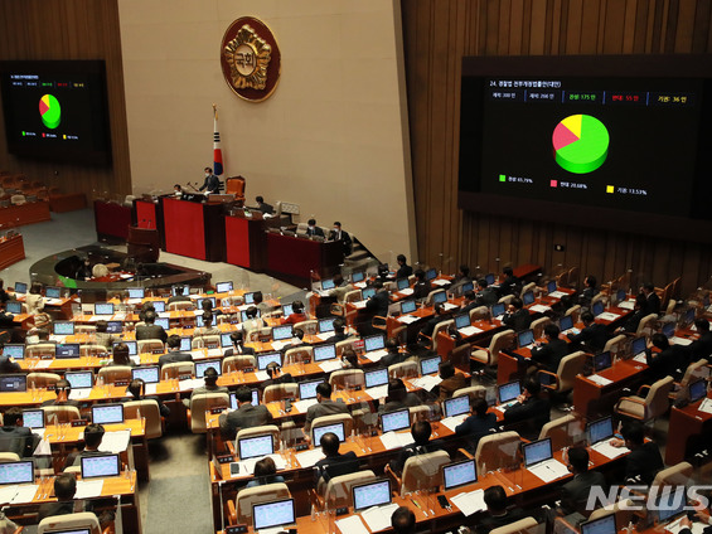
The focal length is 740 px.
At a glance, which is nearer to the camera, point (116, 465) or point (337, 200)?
point (116, 465)

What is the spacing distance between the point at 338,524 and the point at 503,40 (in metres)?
11.2

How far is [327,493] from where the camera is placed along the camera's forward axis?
647 cm

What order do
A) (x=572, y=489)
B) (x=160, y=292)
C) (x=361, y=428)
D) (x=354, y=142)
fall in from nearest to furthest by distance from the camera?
(x=572, y=489) → (x=361, y=428) → (x=160, y=292) → (x=354, y=142)

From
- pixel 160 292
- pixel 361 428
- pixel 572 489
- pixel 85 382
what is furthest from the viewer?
pixel 160 292

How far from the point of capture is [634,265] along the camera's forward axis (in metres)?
13.9

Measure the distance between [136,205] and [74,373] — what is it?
10.3 metres

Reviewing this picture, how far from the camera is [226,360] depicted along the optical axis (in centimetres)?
987

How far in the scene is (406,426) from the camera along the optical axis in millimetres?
7975

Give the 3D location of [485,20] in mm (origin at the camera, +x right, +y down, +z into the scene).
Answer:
(2621, -4974, 14955)

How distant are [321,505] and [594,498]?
2.36m

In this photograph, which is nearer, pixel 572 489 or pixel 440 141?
pixel 572 489

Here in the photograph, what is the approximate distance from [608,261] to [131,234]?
424 inches

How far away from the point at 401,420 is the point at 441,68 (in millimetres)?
9890

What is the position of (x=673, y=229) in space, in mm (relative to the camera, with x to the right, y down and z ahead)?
(5576, -653, 12939)

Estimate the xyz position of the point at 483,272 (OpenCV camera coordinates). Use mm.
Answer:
(2772, 123, 16132)

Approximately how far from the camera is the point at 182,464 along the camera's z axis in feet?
29.6

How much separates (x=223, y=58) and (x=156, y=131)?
334cm

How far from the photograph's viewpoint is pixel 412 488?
265 inches

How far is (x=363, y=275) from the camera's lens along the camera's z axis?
48.8 feet

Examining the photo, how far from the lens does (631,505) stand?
20.2 ft

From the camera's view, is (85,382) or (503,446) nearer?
(503,446)

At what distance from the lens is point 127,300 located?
14110 mm
